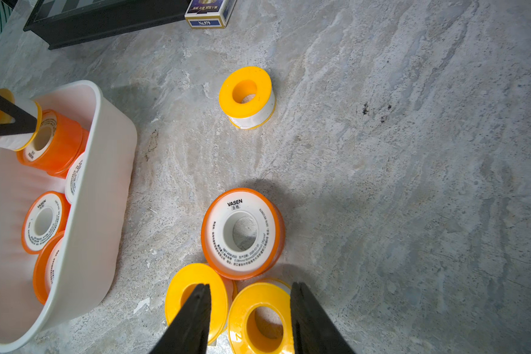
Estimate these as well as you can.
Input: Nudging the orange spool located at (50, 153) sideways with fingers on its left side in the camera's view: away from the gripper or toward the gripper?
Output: toward the gripper
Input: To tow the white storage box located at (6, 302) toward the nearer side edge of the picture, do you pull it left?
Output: yes
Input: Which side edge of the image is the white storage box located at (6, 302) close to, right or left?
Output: left
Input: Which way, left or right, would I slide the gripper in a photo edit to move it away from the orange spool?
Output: right
